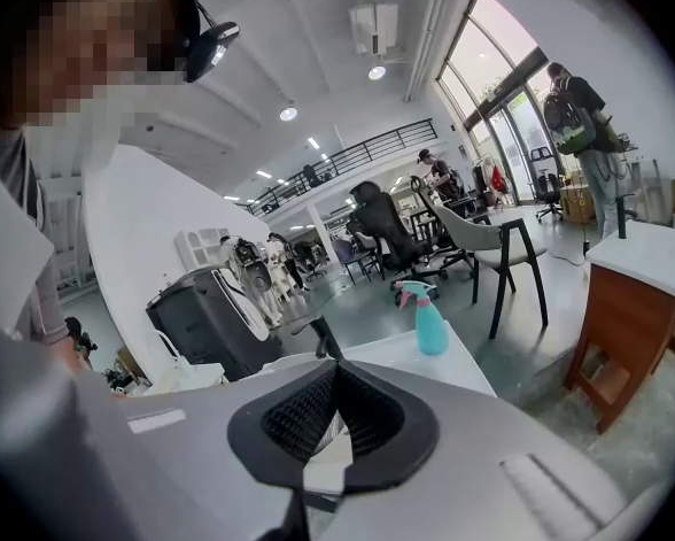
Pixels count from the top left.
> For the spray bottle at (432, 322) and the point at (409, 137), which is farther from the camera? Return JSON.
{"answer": "point at (409, 137)"}
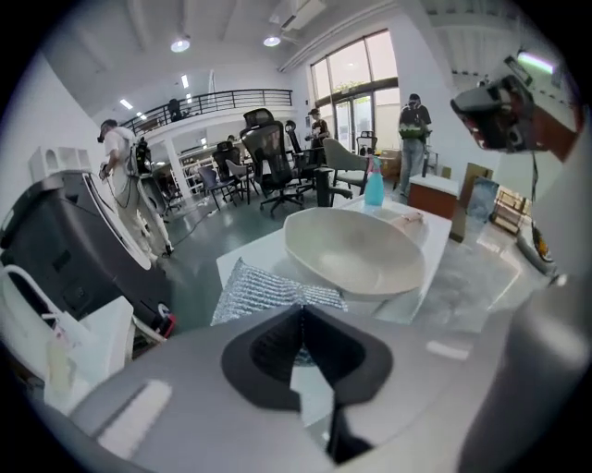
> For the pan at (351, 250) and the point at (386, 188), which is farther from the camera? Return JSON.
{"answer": "point at (386, 188)"}
